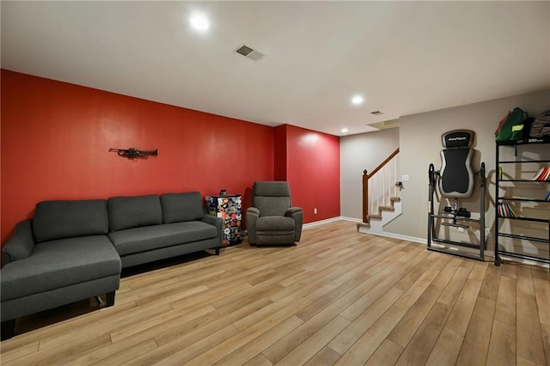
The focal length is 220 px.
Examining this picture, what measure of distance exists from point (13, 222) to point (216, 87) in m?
2.97

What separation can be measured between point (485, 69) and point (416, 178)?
7.22 ft

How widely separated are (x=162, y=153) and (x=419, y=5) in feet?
12.5

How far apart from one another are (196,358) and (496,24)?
3531mm

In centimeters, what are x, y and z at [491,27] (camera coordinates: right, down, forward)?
(185, -133, 193)

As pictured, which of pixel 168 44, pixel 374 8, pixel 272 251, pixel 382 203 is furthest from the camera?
pixel 382 203

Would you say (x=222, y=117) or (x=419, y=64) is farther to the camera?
(x=222, y=117)

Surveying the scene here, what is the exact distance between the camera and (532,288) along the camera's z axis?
102 inches

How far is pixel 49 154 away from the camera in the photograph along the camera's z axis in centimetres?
290

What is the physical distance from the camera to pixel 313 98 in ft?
11.8

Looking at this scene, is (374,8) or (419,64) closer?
(374,8)

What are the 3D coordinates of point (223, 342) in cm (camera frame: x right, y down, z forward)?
(-39, 123, 173)

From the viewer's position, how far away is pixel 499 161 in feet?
11.3

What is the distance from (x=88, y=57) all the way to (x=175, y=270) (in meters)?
2.69

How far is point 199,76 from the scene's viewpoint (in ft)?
9.42

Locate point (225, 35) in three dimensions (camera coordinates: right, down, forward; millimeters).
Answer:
(-448, -1336, 2039)

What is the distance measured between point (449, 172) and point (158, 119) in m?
5.09

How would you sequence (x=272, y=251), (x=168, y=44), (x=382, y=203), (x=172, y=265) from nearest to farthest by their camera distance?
1. (x=168, y=44)
2. (x=172, y=265)
3. (x=272, y=251)
4. (x=382, y=203)

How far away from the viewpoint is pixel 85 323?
1971mm

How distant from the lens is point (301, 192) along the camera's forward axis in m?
5.60

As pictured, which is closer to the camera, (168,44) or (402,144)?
(168,44)

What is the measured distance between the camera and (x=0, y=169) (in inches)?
102

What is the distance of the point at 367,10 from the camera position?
5.66ft
